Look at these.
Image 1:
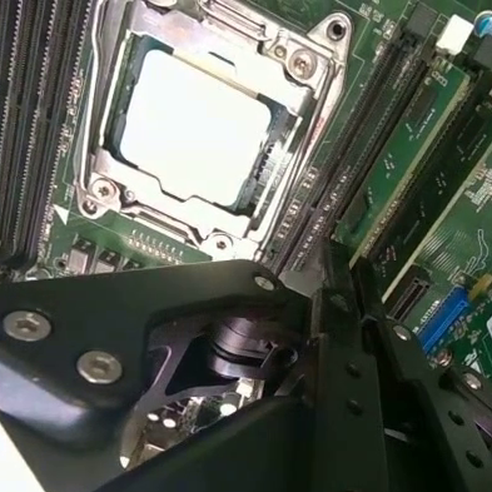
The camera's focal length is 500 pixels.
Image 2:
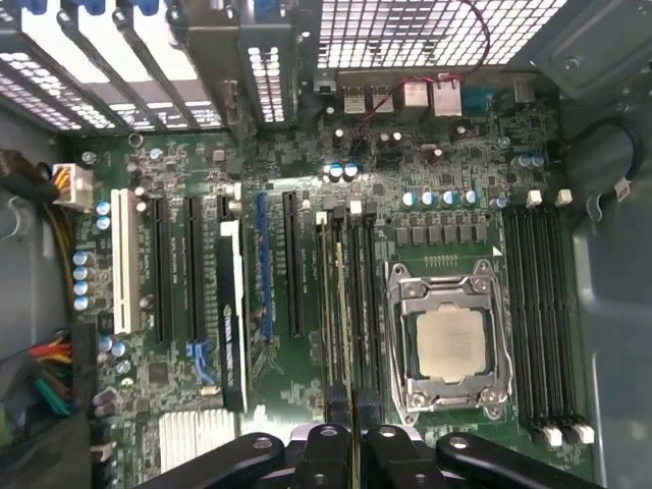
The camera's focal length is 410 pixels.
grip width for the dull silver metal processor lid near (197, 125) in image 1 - 0.044 m.
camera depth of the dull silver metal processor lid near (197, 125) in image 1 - 0.161 m.
